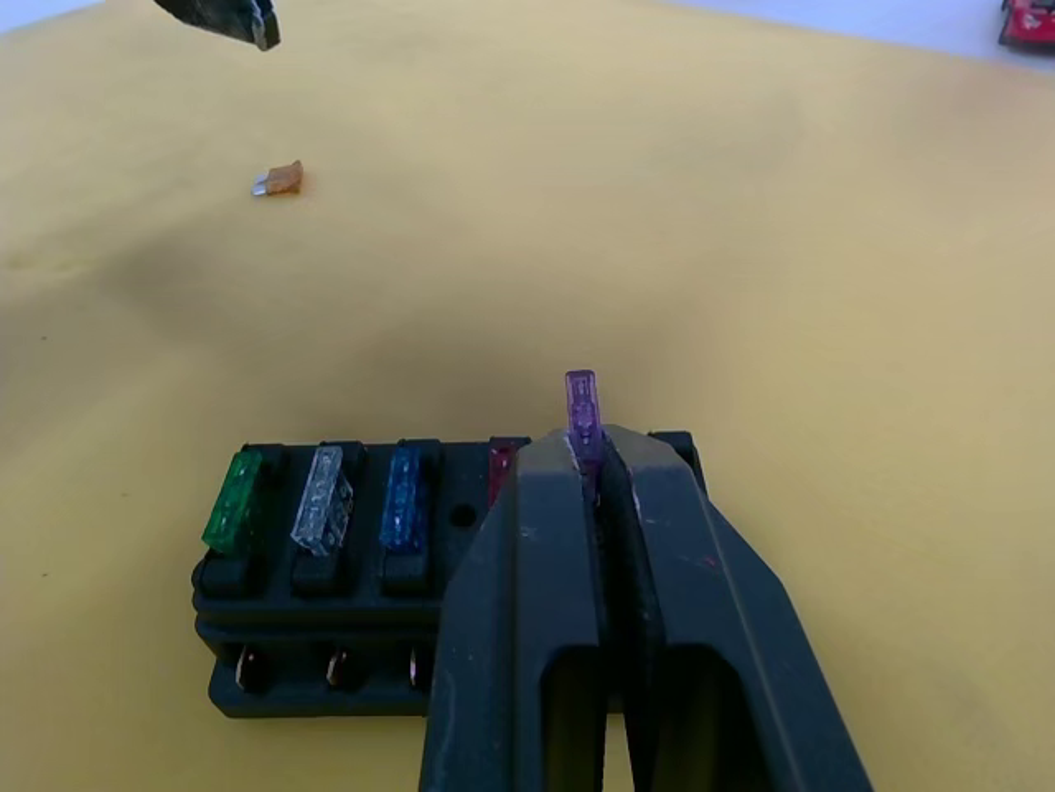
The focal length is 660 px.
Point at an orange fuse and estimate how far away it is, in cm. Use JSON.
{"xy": [279, 180], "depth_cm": 25.9}
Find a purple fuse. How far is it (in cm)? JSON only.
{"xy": [584, 406], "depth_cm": 10.1}
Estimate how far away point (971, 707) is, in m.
0.122
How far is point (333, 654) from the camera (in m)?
0.126
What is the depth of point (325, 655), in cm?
12.7
